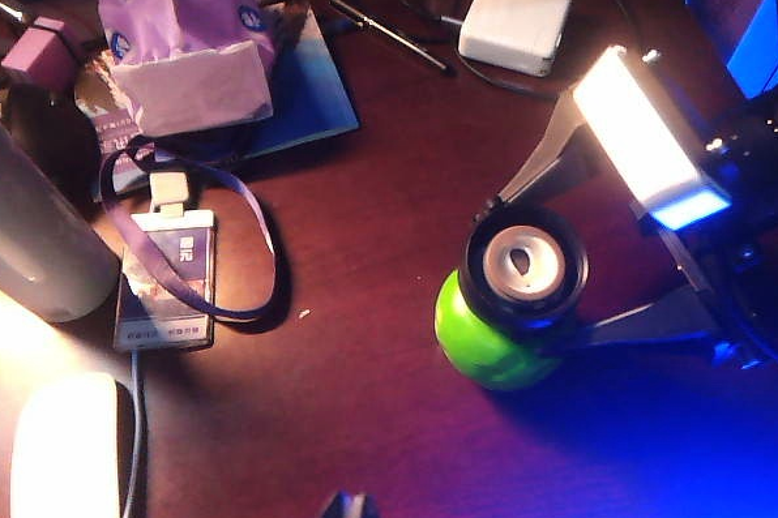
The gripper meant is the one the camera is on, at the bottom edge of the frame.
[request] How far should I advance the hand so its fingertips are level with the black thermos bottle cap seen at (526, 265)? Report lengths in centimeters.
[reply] 19.6 cm
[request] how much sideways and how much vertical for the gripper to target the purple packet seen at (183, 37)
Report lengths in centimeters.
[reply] 14.3 cm to the left, 2.1 cm up
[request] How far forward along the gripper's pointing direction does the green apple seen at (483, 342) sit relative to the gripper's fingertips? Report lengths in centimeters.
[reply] 19.0 cm
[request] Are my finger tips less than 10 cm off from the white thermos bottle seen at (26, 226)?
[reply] No
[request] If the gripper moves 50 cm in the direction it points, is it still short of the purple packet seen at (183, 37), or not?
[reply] No
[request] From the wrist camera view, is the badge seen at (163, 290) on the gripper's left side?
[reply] Yes
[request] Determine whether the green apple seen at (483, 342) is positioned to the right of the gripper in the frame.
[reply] Yes
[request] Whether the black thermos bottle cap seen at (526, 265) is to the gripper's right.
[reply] Yes
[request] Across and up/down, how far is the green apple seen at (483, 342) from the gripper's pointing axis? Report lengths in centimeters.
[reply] 4.7 cm to the right, 10.7 cm down
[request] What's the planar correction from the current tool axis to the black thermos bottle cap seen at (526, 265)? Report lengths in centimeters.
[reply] 6.6 cm to the right, 6.4 cm down
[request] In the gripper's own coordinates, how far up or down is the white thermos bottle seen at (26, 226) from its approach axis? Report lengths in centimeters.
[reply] 6.0 cm down
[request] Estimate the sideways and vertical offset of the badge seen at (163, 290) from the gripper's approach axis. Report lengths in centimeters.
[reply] 16.1 cm to the left, 13.1 cm down
